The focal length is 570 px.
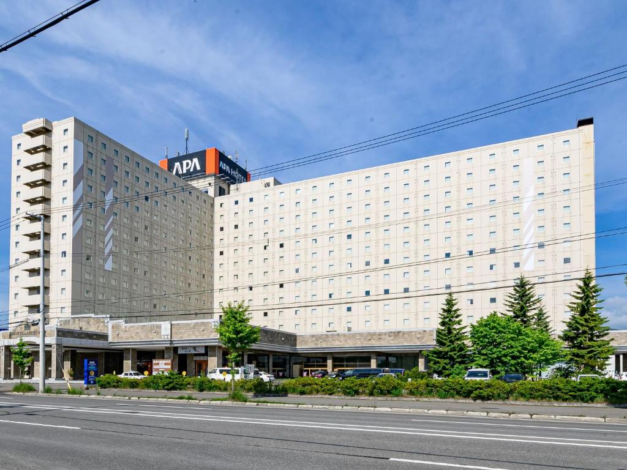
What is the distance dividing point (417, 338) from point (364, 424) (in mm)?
53785

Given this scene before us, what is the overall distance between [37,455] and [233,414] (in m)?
11.5

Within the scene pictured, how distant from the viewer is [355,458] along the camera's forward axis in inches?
476

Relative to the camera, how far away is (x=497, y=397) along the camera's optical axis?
29578 millimetres

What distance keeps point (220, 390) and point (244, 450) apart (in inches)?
1023

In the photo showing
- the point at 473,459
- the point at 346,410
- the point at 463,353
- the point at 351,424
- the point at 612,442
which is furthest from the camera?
the point at 463,353

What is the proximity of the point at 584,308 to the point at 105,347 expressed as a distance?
54.6 meters

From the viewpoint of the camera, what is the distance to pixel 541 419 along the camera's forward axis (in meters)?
23.5

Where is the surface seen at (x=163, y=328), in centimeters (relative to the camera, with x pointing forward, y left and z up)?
(6569, 1718, -1074)

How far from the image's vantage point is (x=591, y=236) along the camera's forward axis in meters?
79.8

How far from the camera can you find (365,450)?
1321cm

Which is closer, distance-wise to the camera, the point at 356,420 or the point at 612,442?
the point at 612,442

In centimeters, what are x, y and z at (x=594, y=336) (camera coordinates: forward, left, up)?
(5728, -2804, -1010)

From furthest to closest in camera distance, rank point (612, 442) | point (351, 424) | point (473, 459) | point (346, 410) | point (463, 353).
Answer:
point (463, 353)
point (346, 410)
point (351, 424)
point (612, 442)
point (473, 459)

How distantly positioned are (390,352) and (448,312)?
1806 centimetres

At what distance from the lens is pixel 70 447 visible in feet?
45.3

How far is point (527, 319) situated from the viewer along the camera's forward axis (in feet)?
211

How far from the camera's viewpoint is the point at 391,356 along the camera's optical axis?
78.2 meters

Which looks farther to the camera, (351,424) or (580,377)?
(580,377)

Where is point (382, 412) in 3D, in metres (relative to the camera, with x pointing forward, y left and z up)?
(26.77, -3.21, -8.28)

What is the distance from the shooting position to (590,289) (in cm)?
5700

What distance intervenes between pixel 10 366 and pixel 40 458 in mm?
69684

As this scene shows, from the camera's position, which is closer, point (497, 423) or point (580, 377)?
point (497, 423)
